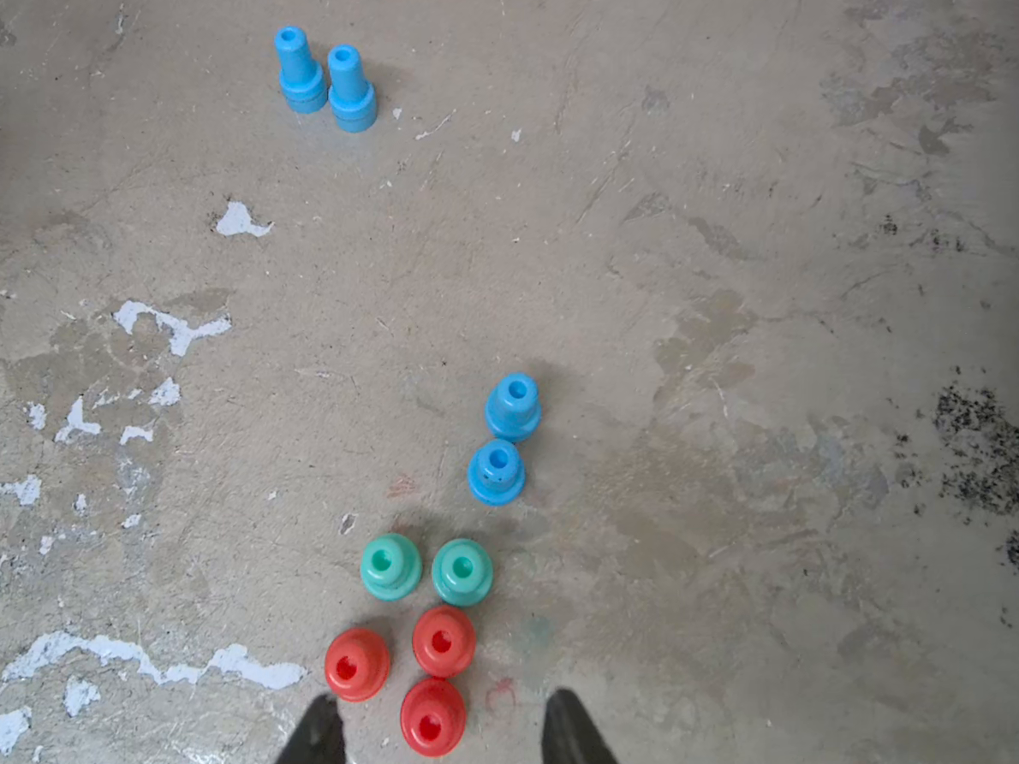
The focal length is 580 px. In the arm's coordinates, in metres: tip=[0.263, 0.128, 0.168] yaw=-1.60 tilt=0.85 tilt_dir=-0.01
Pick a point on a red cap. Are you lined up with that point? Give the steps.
Red cap: at (359, 656)
Spot straight below the gripper: (450, 680)
Gap right in the image ≈ -0.033 m
Gap up in the image ≈ 0.008 m
Image right, in the arm's axes = (cos(yaw), sin(yaw)) = (cos(-1.60), sin(-1.60)) = (-0.029, -1.000)
Image up, in the arm's axes = (-sin(yaw), cos(yaw)) = (1.000, -0.029)
Move = gap right × image right + gap up × image up = -0.033 × (-0.029, -1.000) + 0.008 × (1.000, -0.029) = (0.009, 0.033) m
Target = tip + move = (0.263, 0.128) + (0.009, 0.033) = (0.272, 0.161) m
Length of the move = √(0.009² + 0.033²) = 0.034 m
Lined up (within 0.02 m)? 0.034 ≥ 0.02, so no
